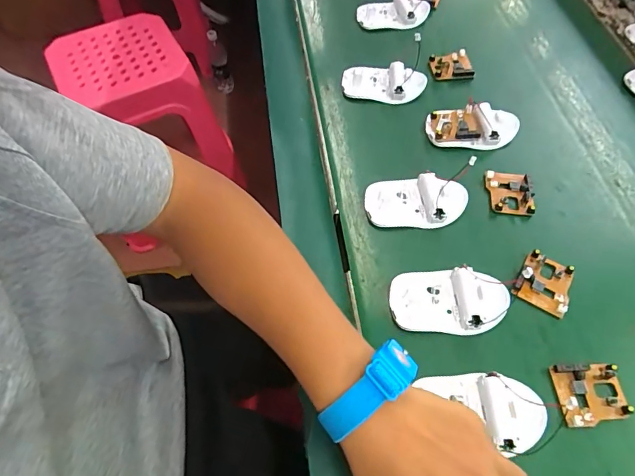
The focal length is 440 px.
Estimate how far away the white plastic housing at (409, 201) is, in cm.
42.3
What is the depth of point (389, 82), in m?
0.51
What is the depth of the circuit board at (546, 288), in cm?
38.3
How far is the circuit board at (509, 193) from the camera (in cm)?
43.6
